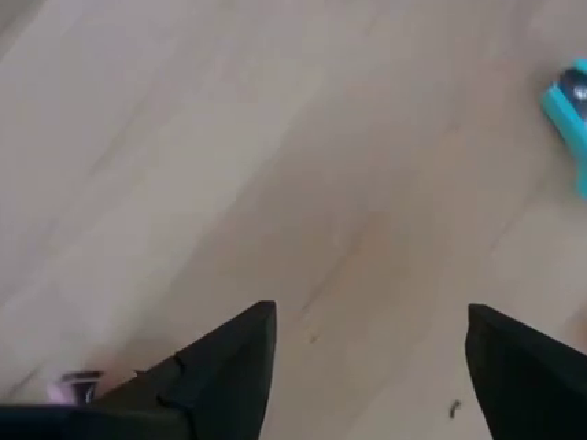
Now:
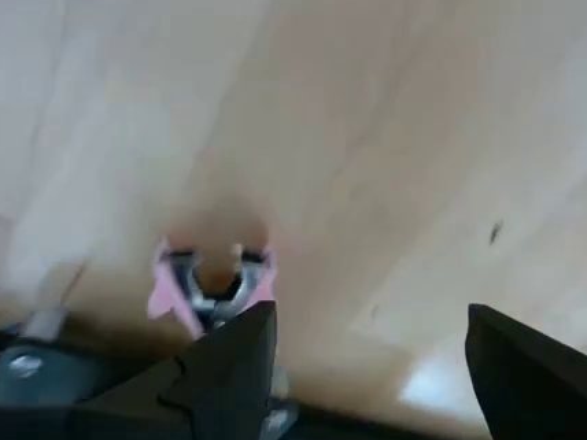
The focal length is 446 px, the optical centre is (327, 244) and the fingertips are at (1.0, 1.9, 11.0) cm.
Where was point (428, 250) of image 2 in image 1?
[384, 415]
